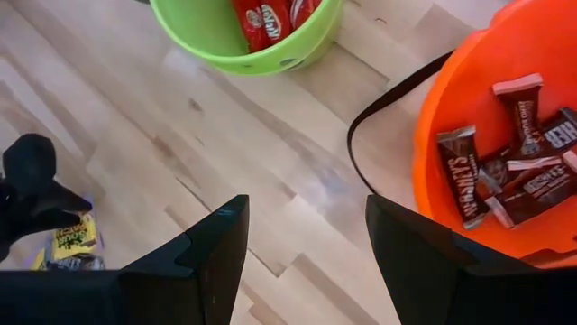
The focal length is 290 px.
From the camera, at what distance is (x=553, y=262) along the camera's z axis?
0.677 feet

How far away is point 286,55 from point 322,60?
0.350 feet

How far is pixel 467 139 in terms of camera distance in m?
0.25

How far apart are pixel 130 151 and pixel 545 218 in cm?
43.5

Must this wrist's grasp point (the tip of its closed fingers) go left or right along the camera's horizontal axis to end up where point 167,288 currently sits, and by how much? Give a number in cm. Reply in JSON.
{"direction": "left", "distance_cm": 3.0}

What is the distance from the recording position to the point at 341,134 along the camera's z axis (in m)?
0.29

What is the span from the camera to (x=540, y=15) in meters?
0.15

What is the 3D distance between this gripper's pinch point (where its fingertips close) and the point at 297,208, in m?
0.20

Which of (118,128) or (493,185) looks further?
(118,128)

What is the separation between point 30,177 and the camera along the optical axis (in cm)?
29.0

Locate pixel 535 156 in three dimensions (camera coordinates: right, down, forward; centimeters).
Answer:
(19.3, -0.4, 22.5)

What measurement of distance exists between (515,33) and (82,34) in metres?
0.46

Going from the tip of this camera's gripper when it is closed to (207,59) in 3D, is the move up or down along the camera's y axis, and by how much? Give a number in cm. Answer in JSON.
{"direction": "up", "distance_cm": 8.8}

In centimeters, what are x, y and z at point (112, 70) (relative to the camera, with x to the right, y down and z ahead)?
(-22.3, -11.5, 37.0)

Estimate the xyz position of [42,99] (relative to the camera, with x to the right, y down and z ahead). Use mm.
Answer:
(-344, -86, 408)

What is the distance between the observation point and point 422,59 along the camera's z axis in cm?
26.7

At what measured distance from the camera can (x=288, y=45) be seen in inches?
7.38

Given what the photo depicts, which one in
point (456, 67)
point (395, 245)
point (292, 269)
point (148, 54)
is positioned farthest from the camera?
point (148, 54)

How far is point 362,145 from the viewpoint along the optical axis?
0.943ft

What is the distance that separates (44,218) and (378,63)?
1.407 ft

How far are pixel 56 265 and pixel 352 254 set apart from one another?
399mm

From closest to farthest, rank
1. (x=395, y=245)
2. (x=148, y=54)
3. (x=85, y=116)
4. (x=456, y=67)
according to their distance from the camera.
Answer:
(x=395, y=245), (x=456, y=67), (x=148, y=54), (x=85, y=116)

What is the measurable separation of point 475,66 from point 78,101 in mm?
455

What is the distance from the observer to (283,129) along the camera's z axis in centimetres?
31.0

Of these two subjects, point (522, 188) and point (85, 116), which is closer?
point (522, 188)

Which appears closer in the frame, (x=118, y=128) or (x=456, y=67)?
(x=456, y=67)

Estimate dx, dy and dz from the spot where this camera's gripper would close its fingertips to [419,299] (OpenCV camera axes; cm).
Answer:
(2.3, 1.6, -3.6)
